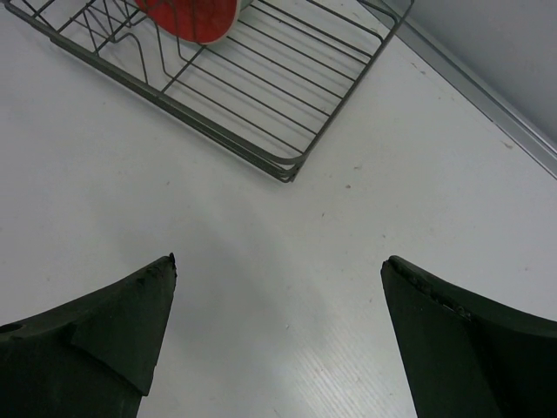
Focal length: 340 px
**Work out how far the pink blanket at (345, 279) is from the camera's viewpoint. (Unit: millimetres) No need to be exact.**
not visible

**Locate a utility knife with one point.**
no utility knife in view

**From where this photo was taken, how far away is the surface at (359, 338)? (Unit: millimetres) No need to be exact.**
352

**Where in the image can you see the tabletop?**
(288, 245)

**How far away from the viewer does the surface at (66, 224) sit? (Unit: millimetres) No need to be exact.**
384

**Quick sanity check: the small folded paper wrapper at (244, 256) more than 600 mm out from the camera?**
no small folded paper wrapper visible

